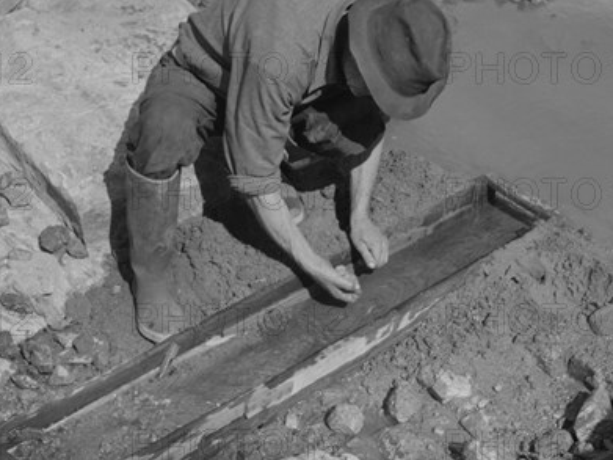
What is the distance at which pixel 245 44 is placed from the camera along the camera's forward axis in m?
3.60

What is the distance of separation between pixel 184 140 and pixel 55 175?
757mm

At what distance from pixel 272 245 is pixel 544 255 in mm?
1216

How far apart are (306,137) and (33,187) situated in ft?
4.34

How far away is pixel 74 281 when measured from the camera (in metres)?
4.40

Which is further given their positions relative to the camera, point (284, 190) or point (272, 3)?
point (284, 190)

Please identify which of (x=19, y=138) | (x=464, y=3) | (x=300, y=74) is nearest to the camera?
(x=300, y=74)

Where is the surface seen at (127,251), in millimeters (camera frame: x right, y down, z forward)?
(-788, 97, 4531)

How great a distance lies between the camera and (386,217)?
470 cm

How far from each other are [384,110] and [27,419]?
1694 millimetres

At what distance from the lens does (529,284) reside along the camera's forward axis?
4.49 m

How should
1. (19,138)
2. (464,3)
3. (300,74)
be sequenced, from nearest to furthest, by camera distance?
(300,74), (19,138), (464,3)

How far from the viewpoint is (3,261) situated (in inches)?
171

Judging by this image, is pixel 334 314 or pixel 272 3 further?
pixel 334 314

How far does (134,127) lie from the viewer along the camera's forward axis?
156 inches

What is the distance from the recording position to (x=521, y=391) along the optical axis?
13.7ft

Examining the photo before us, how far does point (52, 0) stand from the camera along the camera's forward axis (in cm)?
515

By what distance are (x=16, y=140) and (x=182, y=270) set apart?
916 mm

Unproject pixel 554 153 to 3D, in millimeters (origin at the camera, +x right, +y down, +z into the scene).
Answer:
(1352, -419, 5662)

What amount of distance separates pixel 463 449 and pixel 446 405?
257 mm

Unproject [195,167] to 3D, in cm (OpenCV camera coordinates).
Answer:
(-50, -28, 460)

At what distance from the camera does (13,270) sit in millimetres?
4295

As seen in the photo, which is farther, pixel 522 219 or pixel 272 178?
pixel 522 219
